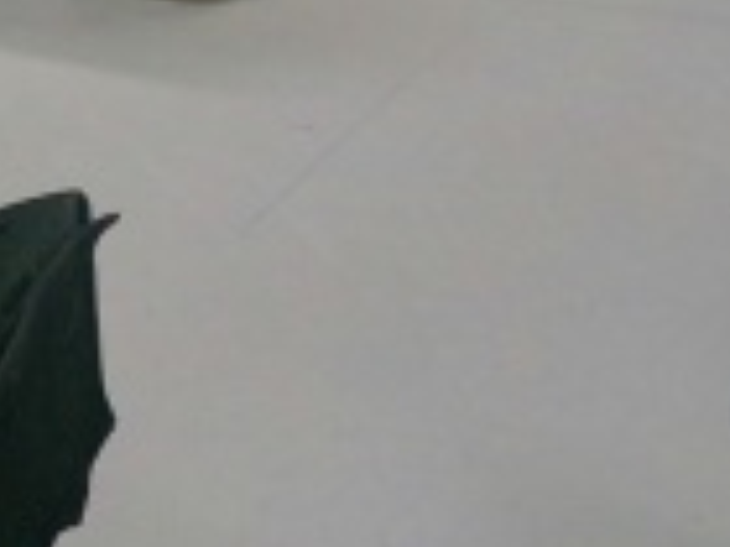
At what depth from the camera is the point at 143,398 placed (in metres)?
0.21

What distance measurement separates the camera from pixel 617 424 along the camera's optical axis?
19.3cm

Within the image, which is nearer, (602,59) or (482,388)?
(482,388)

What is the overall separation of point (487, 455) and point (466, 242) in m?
0.06

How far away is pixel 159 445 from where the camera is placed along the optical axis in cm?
20.1

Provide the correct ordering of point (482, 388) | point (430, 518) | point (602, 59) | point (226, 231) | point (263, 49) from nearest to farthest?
1. point (430, 518)
2. point (482, 388)
3. point (226, 231)
4. point (602, 59)
5. point (263, 49)

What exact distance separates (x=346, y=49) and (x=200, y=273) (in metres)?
0.11

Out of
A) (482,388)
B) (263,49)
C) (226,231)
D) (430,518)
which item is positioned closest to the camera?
(430,518)

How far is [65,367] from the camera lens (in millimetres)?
91

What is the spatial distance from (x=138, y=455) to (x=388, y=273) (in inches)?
2.55

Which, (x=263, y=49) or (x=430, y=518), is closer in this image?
(x=430, y=518)

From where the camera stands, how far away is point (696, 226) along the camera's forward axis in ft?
0.77

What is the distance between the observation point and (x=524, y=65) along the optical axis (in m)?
0.30

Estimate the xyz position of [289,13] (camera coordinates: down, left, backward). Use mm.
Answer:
(-80, 23, -347)

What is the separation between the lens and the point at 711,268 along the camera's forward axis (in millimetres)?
223

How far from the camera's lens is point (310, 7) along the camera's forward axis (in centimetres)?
34.8

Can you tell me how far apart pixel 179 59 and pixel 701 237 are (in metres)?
0.17

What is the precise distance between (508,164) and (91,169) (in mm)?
103

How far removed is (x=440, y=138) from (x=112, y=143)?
8.6 centimetres

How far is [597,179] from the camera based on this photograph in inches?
9.96

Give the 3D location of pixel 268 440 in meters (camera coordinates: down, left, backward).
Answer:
(0.029, 0.017, -0.199)

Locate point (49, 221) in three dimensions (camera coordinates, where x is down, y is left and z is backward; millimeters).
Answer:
(-4, 27, -95)

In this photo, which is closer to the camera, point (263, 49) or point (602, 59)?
point (602, 59)
